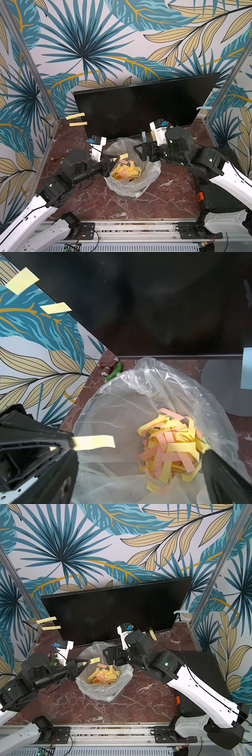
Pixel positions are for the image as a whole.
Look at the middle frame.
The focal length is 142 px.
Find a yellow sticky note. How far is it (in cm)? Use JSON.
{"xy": [94, 442], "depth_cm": 15.9}
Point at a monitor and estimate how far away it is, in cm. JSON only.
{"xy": [203, 295], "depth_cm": 17.6}
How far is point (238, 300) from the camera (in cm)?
16.9
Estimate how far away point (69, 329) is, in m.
0.640
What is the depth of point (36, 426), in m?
0.159
